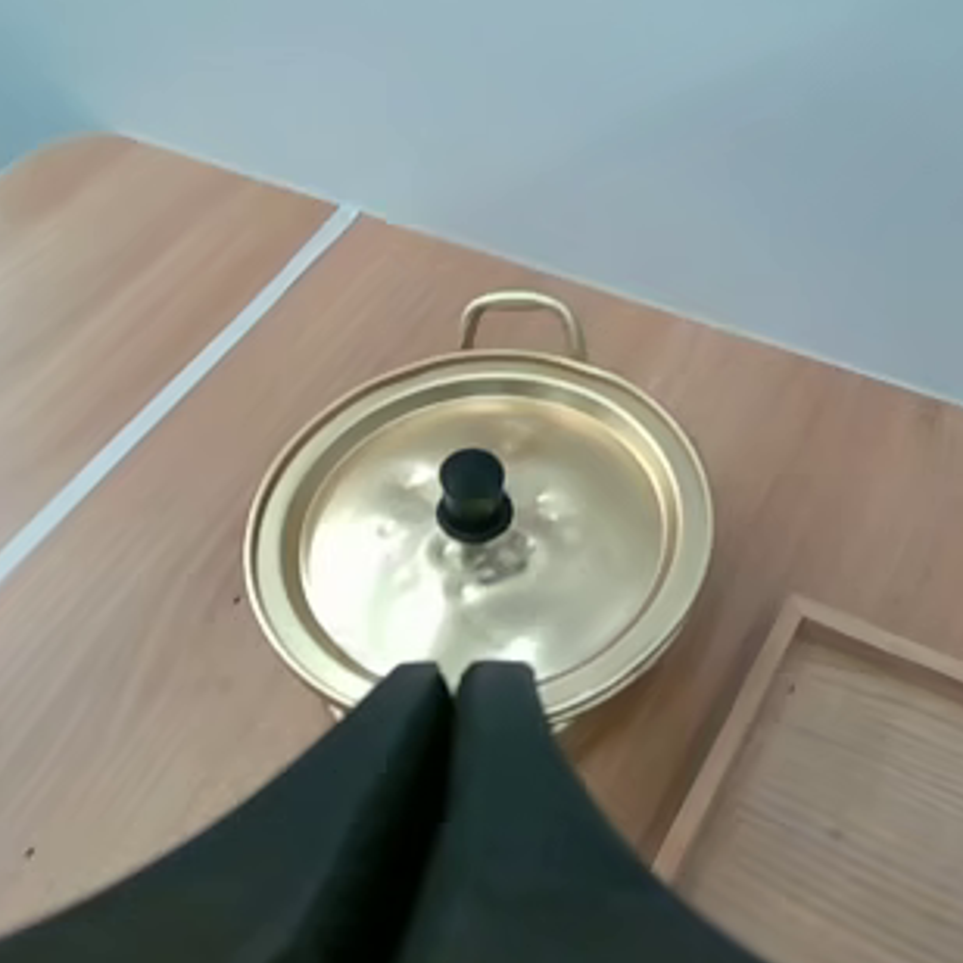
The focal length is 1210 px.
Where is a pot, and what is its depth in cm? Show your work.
Location: (493, 500)
Endpoints: (323, 693), (640, 393)
Apparent span = √((640 − 323)² + (693 − 393)²) = 436 px
Physical span ≈ 16.7 cm
Distance from the camera = focal length × physical span / apparent span = 1210 × 16.7 / 436 = 46.3 cm
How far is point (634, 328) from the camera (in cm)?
61.7
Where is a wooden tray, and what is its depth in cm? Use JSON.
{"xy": [902, 824], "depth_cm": 42.7}
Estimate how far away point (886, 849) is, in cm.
42.1
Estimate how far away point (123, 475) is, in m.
0.562
